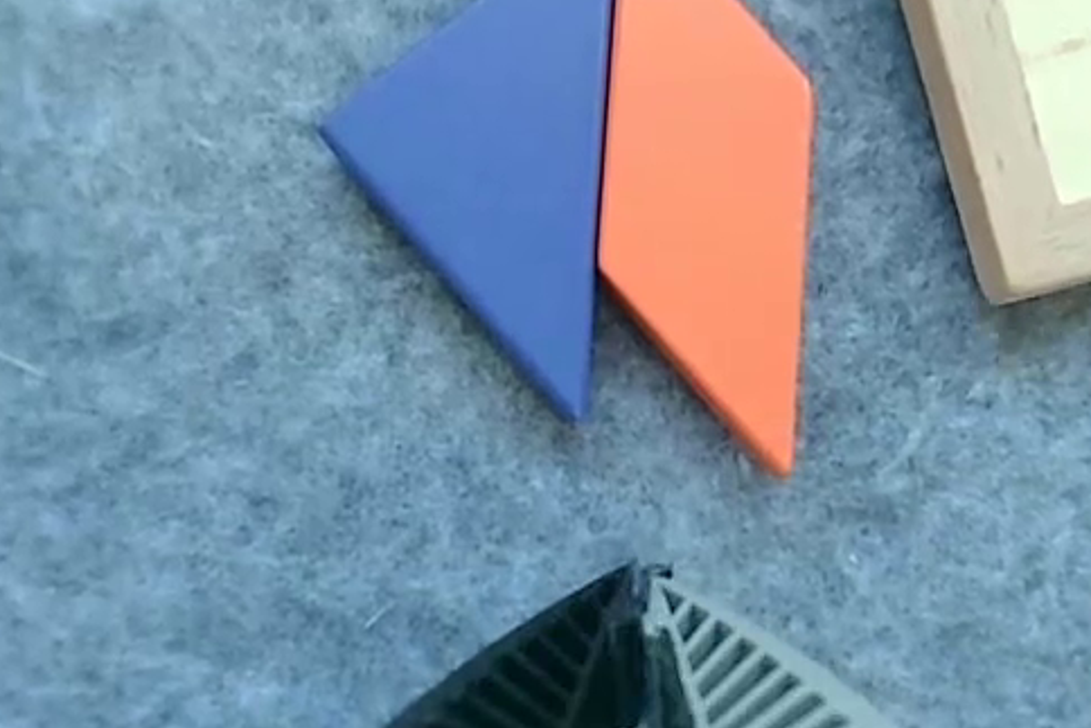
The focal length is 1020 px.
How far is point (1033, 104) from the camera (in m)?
0.132
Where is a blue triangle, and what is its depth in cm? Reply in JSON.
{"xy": [474, 140], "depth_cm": 11.9}
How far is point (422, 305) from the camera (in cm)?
12.7
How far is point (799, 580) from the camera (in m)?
0.130
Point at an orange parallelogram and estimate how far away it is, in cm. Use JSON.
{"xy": [708, 104], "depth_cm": 12.2}
